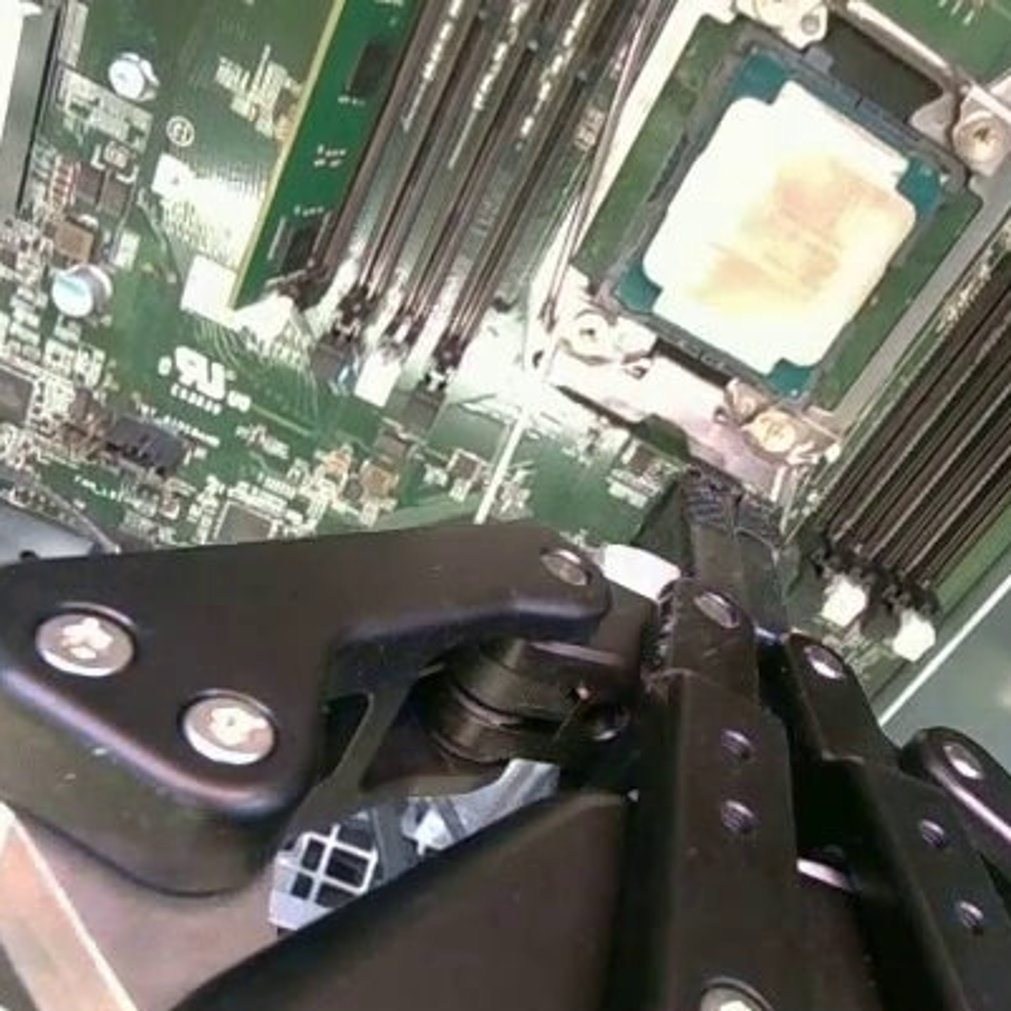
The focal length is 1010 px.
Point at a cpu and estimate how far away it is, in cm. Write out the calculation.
Position in the image: (790, 225)
Opposite edges: (712, 344), (850, 121)
Apparent span = √((850 − 712)² + (344 − 121)²) = 262 px
Actual span ≈ 4.8 cm
Depth = focal length × actual span ÷ apparent span = 1010 × 4.8 ÷ 262 = 18.5 cm
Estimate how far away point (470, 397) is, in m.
0.221
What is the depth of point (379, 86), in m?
0.177
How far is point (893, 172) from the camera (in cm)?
18.9
